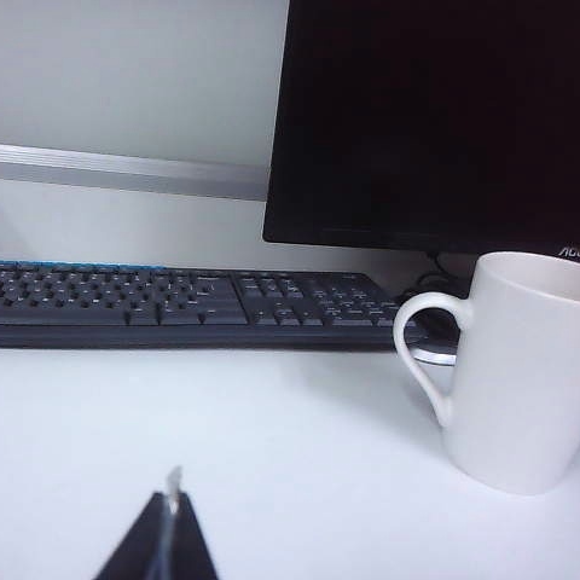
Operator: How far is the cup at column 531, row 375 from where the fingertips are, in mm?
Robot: 255
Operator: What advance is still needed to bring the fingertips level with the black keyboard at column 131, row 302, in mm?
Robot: 316
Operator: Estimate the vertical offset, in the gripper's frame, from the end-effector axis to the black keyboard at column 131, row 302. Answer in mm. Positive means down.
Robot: 142
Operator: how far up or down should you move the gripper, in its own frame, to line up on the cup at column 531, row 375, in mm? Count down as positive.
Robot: 98
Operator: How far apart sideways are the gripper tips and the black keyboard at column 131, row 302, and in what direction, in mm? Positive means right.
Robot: -71
